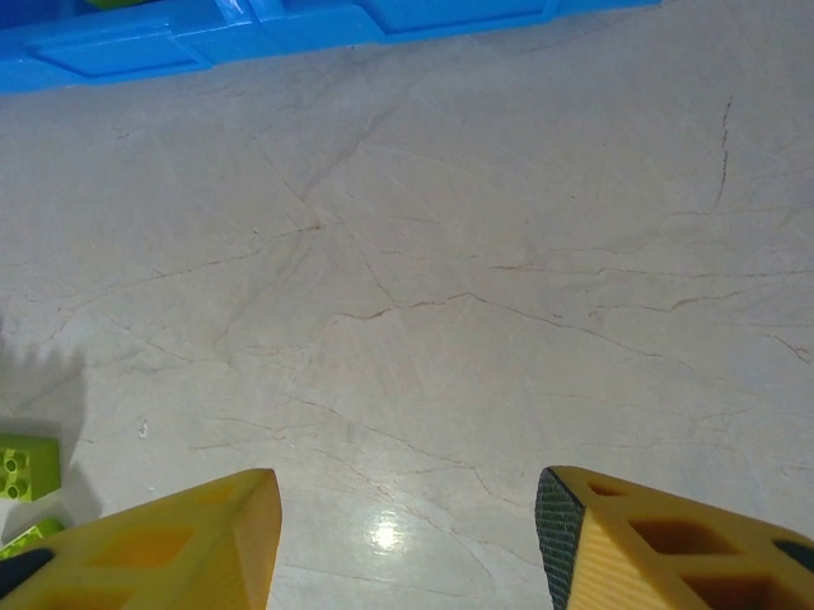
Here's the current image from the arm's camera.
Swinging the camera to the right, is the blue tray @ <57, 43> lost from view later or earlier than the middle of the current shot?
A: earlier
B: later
A

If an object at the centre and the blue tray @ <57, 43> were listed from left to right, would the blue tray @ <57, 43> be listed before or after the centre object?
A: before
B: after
A

